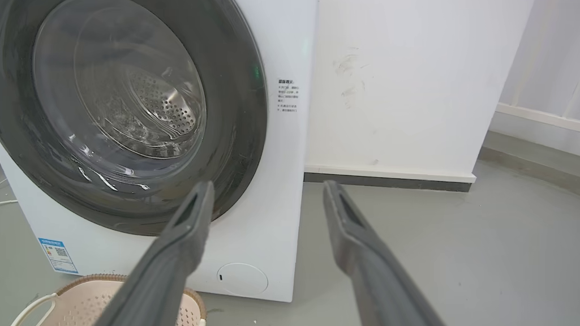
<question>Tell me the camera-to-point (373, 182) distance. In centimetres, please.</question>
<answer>116.5</answer>
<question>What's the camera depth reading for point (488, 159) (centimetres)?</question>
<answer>143.1</answer>
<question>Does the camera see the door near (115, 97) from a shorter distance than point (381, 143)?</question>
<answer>yes</answer>
